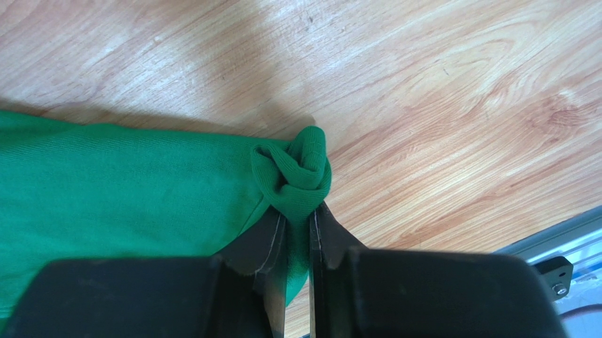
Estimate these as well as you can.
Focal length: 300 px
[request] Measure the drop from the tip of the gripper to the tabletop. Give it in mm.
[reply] ~16 millimetres.
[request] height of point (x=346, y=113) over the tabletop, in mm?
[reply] ~0 millimetres.
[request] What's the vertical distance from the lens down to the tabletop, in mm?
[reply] ~123 millimetres.
